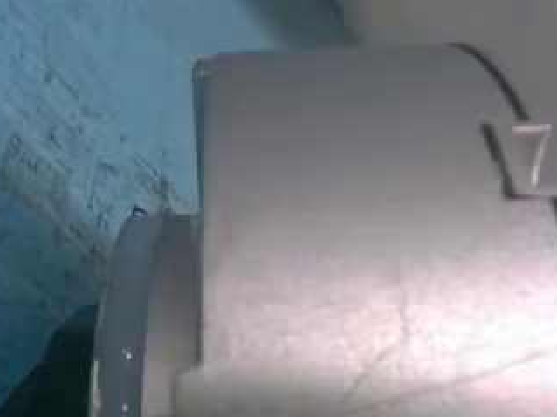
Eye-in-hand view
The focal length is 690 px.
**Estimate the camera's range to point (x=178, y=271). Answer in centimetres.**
6.7cm

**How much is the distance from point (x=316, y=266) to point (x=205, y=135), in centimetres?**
1.8cm

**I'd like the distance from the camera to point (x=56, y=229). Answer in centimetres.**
14.2cm

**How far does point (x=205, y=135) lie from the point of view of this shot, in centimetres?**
6.9cm

